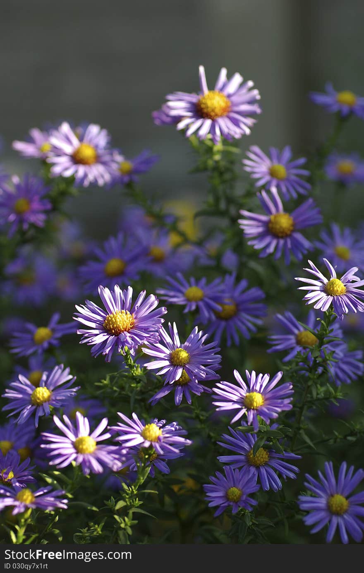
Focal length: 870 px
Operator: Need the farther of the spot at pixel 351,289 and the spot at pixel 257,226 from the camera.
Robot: The spot at pixel 257,226
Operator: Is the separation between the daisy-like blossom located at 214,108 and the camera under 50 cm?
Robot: Yes
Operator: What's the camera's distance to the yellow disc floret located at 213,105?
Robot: 27 cm
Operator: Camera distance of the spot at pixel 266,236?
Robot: 28 cm
